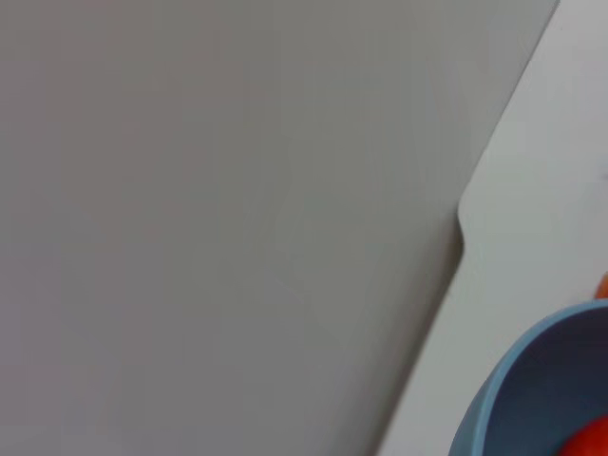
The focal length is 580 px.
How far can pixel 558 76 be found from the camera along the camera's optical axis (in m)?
0.510

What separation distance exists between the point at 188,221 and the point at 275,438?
14.8 cm

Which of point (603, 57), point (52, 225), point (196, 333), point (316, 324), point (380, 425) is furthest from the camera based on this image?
point (603, 57)

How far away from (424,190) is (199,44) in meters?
0.227

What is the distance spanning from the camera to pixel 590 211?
1.341 ft

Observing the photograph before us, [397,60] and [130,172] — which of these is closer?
[130,172]

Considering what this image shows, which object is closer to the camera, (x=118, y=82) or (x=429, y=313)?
(x=118, y=82)

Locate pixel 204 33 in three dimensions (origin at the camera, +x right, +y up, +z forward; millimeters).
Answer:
(-42, 88, 260)

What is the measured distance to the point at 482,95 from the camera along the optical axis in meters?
0.480

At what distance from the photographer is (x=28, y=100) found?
0.209 m

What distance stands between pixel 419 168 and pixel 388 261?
7.3 centimetres

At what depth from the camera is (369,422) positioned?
1.354 ft

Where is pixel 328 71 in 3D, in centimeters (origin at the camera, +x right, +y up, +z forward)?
(1.7, 9.0, 32.9)

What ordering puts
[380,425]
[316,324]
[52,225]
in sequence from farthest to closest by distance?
[380,425] → [316,324] → [52,225]

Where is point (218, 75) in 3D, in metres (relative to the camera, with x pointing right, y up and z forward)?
(-0.037, 0.072, 0.270)

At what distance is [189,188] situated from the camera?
0.269m

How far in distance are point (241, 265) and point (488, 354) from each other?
18.3cm

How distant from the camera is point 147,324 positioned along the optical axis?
0.263 m

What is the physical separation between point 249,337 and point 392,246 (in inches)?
5.59

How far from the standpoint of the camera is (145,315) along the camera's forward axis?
0.857 feet

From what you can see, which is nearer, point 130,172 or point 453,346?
point 130,172

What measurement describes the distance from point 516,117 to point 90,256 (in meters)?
0.396

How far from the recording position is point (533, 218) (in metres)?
0.428
